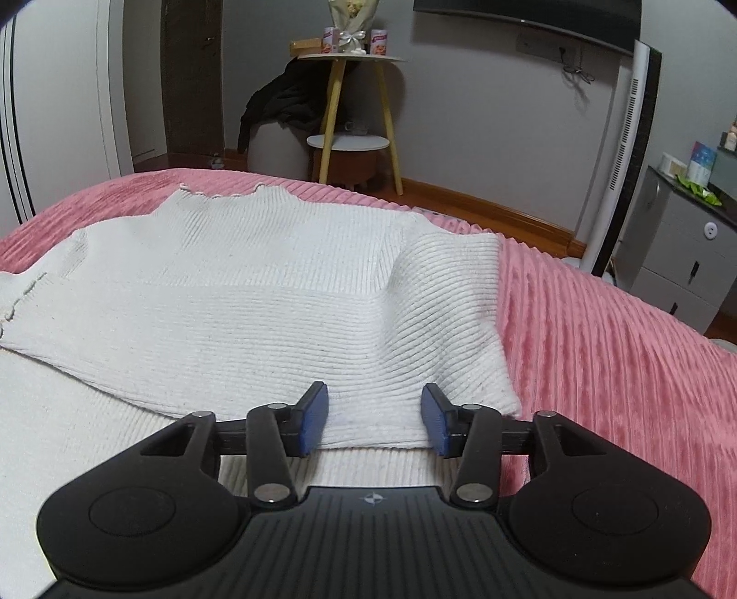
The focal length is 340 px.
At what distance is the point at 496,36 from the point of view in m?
1.09

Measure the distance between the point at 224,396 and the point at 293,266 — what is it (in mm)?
112

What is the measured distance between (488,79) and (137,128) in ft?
9.15

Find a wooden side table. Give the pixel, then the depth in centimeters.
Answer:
(349, 143), 142.7 centimeters

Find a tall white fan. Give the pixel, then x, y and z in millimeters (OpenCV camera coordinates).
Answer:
(627, 152), at (933, -595, 892)

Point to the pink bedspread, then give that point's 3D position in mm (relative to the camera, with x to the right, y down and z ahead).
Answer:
(599, 350), at (162, 26, 205)

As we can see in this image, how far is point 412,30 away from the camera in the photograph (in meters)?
1.23

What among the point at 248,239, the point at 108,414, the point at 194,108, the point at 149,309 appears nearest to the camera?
the point at 108,414

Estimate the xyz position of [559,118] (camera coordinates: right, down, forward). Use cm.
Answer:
(83.6, -88.0, 118.4)

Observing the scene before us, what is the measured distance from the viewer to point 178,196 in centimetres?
32.2

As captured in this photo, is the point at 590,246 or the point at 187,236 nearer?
the point at 187,236

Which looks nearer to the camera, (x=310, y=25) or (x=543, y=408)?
(x=543, y=408)

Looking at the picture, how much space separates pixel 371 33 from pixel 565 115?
91.7 centimetres

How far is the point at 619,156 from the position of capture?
94.6 cm

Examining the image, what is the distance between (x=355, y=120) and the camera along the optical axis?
1.60 m

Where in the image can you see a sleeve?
(452, 295)

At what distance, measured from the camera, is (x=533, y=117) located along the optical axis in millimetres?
1245

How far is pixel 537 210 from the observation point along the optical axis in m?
1.48

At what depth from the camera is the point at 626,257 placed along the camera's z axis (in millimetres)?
1105

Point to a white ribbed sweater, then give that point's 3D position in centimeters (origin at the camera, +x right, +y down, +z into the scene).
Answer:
(258, 286), at (-8.0, -2.0, 22.9)

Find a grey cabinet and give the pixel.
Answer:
(682, 258)

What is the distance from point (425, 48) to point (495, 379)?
68.28 inches

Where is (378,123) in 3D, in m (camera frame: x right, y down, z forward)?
(0.026, -0.984, 1.571)
